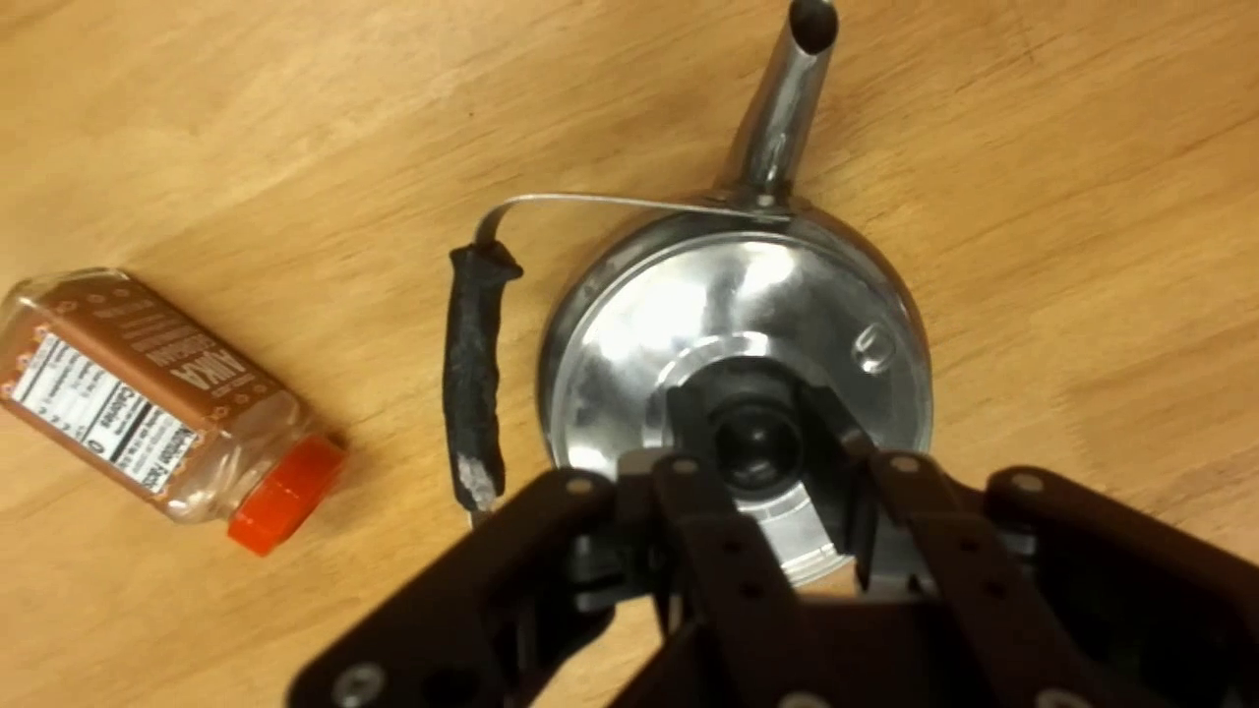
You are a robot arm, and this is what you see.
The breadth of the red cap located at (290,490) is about 0.018 m.
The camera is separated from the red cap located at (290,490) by 0.230 m.
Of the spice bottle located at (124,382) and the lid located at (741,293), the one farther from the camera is the spice bottle.
